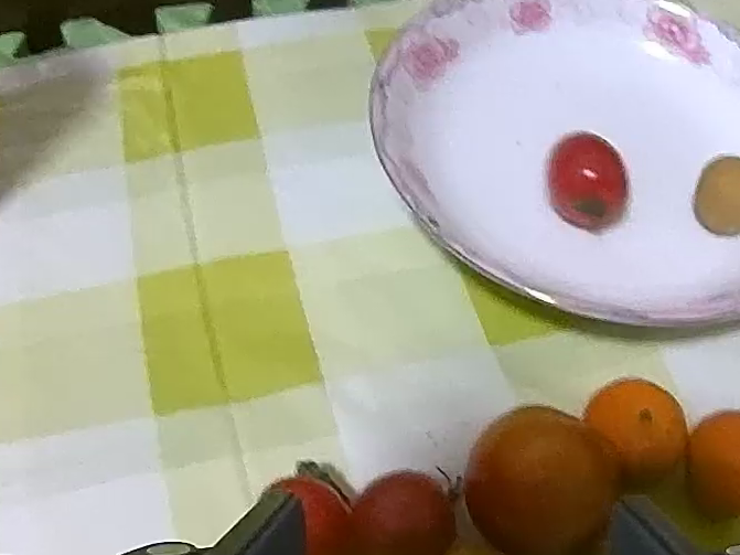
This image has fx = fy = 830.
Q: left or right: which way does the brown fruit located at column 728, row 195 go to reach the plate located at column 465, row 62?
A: left
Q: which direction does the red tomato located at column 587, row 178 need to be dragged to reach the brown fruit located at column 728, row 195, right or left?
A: right
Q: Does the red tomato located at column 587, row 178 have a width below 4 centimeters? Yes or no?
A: yes
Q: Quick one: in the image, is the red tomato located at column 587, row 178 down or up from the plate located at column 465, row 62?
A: down
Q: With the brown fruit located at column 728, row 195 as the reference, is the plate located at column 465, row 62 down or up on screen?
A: up
